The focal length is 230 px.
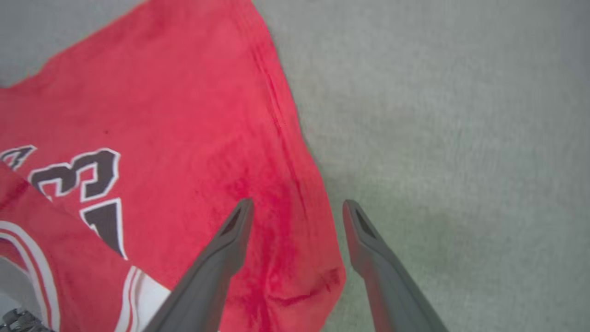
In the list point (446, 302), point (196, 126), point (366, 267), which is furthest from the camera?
point (196, 126)

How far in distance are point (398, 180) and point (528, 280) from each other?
102 mm

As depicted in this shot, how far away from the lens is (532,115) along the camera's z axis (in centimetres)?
16.0

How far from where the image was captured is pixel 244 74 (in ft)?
0.610

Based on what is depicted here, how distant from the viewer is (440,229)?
0.491 ft

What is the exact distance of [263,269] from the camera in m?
0.152

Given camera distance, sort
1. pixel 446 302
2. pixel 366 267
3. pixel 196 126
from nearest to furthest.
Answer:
pixel 366 267
pixel 446 302
pixel 196 126

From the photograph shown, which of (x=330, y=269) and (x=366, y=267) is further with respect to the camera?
(x=330, y=269)

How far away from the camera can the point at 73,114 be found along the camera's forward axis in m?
0.197

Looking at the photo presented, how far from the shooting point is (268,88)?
0.178 metres

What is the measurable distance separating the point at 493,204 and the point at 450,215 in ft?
0.098

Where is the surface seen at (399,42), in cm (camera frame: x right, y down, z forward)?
(8.3, -9.8, 18.0)

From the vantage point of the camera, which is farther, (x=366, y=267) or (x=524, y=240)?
(x=524, y=240)

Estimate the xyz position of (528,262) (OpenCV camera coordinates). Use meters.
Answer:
(0.150, 0.063, 0.141)

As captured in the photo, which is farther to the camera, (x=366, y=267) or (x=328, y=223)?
(x=328, y=223)

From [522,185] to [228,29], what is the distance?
0.255 metres

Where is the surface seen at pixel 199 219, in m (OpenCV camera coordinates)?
(-0.070, 0.040, 0.166)

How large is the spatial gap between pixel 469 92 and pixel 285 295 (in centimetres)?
19.3

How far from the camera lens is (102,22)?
8.57 inches

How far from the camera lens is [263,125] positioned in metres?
0.168

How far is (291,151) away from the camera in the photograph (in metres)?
0.161

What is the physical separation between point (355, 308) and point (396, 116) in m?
0.133

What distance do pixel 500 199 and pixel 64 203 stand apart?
0.329m
